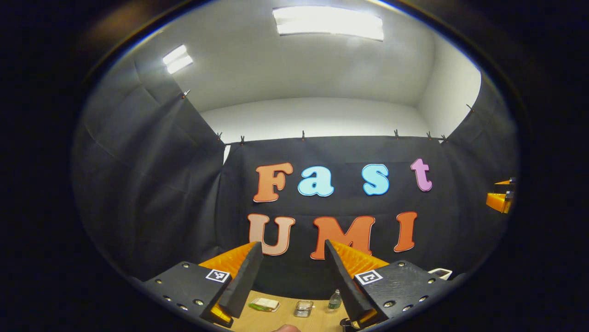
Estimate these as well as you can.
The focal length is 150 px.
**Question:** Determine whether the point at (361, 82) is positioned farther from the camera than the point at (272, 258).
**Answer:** Yep

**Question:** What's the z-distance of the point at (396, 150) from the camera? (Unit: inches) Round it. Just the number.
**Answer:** 35

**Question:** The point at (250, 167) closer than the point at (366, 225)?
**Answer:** Nope

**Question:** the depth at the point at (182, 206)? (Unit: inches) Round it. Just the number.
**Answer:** 26

